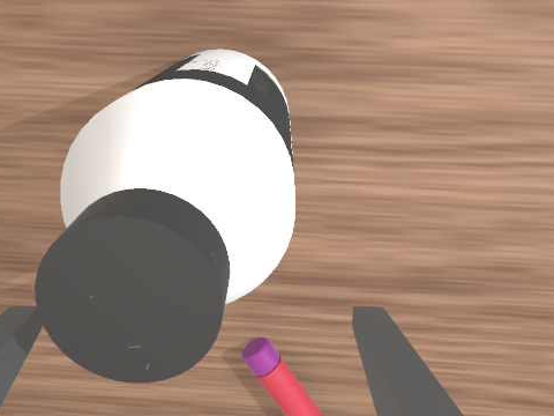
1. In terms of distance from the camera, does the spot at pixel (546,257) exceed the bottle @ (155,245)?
yep
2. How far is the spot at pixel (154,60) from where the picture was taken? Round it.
Roughly 21 centimeters.
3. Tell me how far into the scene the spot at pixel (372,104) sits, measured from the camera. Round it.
About 22 centimeters from the camera.
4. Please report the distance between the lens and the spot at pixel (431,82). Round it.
It's about 22 centimeters away.
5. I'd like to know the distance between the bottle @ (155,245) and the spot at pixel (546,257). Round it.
Just about 21 centimeters.
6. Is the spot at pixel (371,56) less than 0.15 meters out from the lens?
nope
